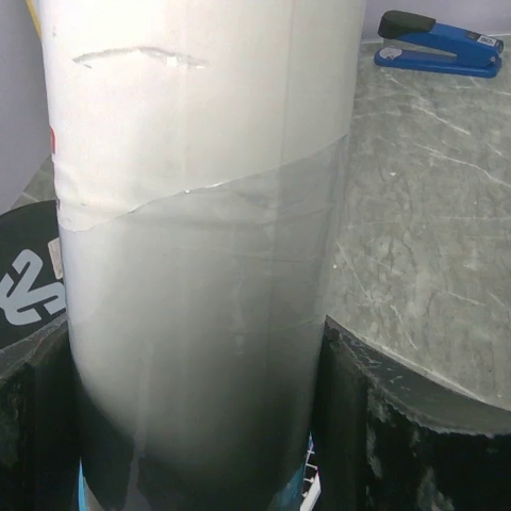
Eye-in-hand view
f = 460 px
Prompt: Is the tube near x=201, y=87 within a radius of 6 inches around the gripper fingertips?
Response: Yes.

